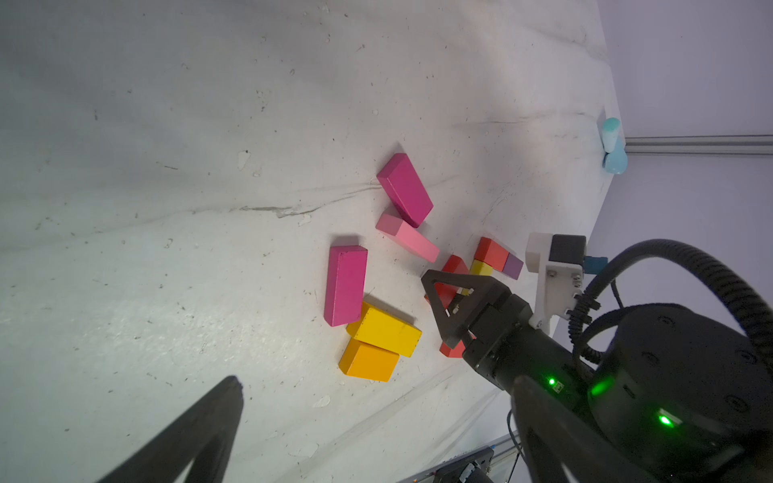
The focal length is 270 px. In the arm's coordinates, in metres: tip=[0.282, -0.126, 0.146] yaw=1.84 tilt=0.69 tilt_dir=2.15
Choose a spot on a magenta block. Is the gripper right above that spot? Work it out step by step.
Magenta block: pixel (398, 176)
Spot straight below the gripper: (267, 273)
Gap right in the picture ~ 0.108 m
Gap up in the picture ~ 0.059 m
Picture right, in the arm's axes = (cos(yaw), sin(yaw)) = (cos(1.84), sin(1.84)) = (-0.266, 0.964)
Picture up, in the arm's axes = (-sin(yaw), cos(yaw)) = (-0.964, -0.266)
Move = gap right * picture right + gap up * picture up = 0.108 * (-0.266, 0.964) + 0.059 * (-0.964, -0.266) = (-0.086, 0.088) m
Target = tip + move = (0.282, -0.126) + (-0.086, 0.088) = (0.196, -0.038) m
Length of the move = sqrt((-0.086)**2 + 0.088**2) = 0.123 m
Lined up (within 0.02 m)? 0.123 >= 0.02, so no
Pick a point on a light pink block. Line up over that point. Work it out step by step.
Light pink block: pixel (390, 225)
Spot straight below the gripper: (267, 273)
Gap right in the picture ~ 0.097 m
Gap up in the picture ~ 0.022 m
Picture right, in the arm's axes = (cos(yaw), sin(yaw)) = (cos(1.84), sin(1.84)) = (-0.266, 0.964)
Picture up, in the arm's axes = (-sin(yaw), cos(yaw)) = (-0.964, -0.266)
Move = gap right * picture right + gap up * picture up = 0.097 * (-0.266, 0.964) + 0.022 * (-0.964, -0.266) = (-0.047, 0.088) m
Target = tip + move = (0.282, -0.126) + (-0.047, 0.088) = (0.235, -0.038) m
Length of the move = sqrt((-0.047)**2 + 0.088**2) = 0.100 m
Lined up to begin with (within 0.02 m)? 0.100 >= 0.02, so no
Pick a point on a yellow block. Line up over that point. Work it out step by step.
Yellow block: pixel (379, 329)
Spot straight below the gripper: (267, 273)
Gap right in the picture ~ 0.090 m
Gap up in the picture ~ -0.072 m
Picture right, in the arm's axes = (cos(yaw), sin(yaw)) = (cos(1.84), sin(1.84)) = (-0.266, 0.964)
Picture up, in the arm's axes = (-sin(yaw), cos(yaw)) = (-0.964, -0.266)
Move = gap right * picture right + gap up * picture up = 0.090 * (-0.266, 0.964) + (-0.072) * (-0.964, -0.266) = (0.045, 0.106) m
Target = tip + move = (0.282, -0.126) + (0.045, 0.106) = (0.327, -0.020) m
Length of the move = sqrt(0.045**2 + 0.106**2) = 0.115 m
Lined up to begin with (within 0.02 m)? 0.115 >= 0.02, so no
